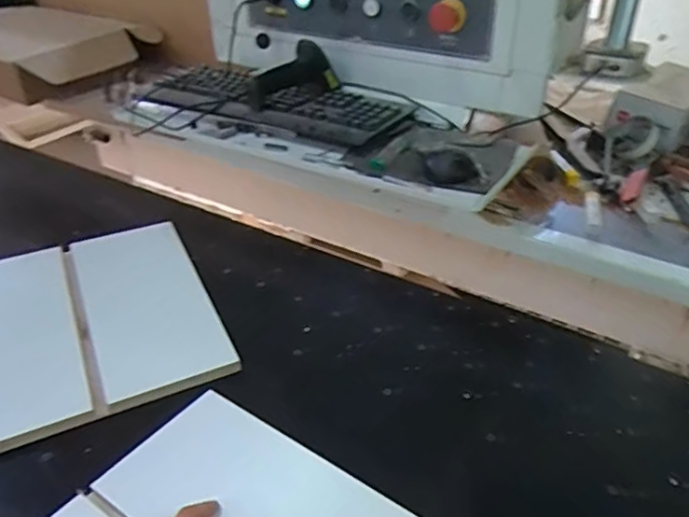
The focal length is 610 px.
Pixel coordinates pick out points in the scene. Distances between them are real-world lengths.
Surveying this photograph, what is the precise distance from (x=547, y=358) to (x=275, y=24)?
69.5 centimetres

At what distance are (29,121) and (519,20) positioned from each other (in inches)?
64.59

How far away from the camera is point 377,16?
92.7 centimetres

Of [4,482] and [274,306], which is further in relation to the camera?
[274,306]

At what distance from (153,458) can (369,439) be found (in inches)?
9.66

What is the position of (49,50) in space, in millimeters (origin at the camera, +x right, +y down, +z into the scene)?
(-645, -455, 1377)

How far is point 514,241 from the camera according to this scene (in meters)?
0.841

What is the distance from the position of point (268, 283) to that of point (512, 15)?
0.540 metres

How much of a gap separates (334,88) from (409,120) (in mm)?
150

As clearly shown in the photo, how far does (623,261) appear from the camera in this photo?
789mm

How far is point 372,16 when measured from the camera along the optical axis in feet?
3.044

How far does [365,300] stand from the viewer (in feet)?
3.045

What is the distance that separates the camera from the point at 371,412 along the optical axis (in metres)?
0.757

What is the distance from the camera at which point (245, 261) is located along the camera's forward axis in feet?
3.373

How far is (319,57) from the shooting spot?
3.171ft

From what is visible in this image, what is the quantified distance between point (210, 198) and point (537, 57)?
44.58 inches

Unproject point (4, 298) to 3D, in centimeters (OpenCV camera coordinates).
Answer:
(-72.3, 8.4, 134.4)

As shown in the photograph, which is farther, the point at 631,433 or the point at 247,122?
the point at 247,122

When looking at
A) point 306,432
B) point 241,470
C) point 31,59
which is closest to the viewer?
point 241,470

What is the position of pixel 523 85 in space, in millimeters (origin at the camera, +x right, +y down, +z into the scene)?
(257, -249, 858)

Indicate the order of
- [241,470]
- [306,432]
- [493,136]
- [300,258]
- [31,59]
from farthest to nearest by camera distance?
[31,59], [300,258], [493,136], [306,432], [241,470]

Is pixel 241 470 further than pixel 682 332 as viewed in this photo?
No

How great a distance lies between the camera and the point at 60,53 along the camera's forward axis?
141.0cm
